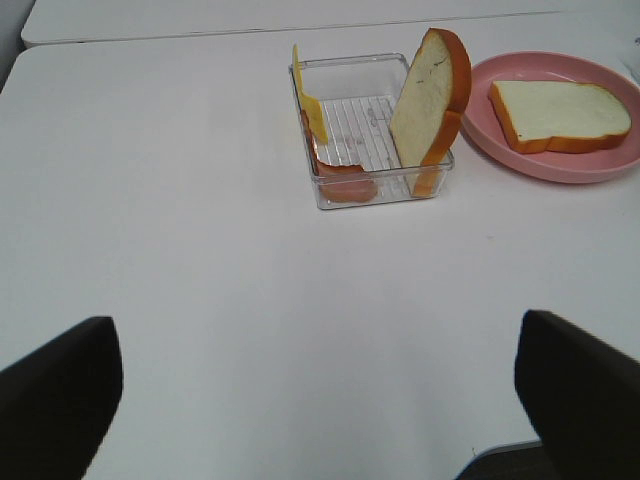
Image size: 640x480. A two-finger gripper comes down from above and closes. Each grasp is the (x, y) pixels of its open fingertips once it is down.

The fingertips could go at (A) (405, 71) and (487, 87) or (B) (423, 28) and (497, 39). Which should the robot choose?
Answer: A

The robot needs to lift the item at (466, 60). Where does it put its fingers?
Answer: [[404, 70], [473, 68]]

